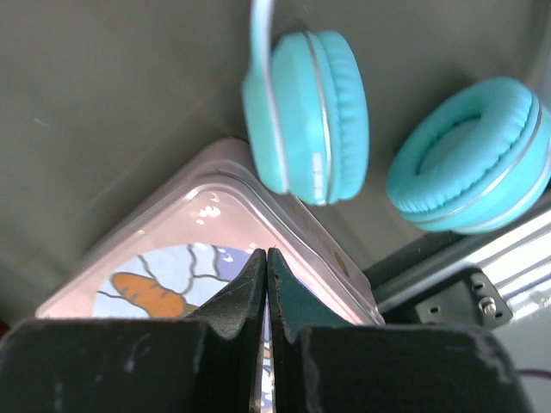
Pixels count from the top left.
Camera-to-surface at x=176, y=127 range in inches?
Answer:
8.8
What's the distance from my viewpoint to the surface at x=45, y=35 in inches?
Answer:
7.8
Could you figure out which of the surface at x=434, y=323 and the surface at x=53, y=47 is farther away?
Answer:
surface at x=434, y=323
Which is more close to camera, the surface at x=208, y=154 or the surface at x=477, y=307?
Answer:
surface at x=208, y=154
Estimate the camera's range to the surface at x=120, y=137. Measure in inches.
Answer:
8.9
